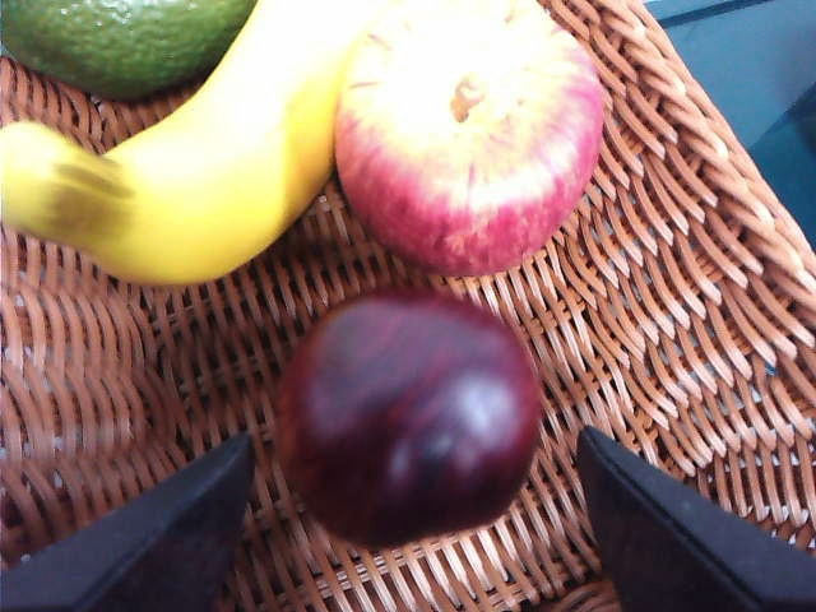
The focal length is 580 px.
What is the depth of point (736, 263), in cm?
14.8
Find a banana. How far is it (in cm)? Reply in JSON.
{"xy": [191, 191], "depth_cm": 12.7}
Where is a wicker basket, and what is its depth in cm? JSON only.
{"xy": [664, 293], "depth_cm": 16.4}
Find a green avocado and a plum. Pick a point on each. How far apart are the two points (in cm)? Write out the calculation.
Green avocado: at (121, 38), depth ≈ 16.4 cm
Plum: at (409, 415), depth ≈ 11.1 cm
Offset across the image ≈ 12.6 cm
Depth offset = 16.4 - 11.1 = 5.3 cm
Total distance = √(offset across the image² + depth offset²) = √(12.6² + 5.3²) = 13.7 cm
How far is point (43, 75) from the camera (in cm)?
18.2
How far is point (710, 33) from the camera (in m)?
0.24
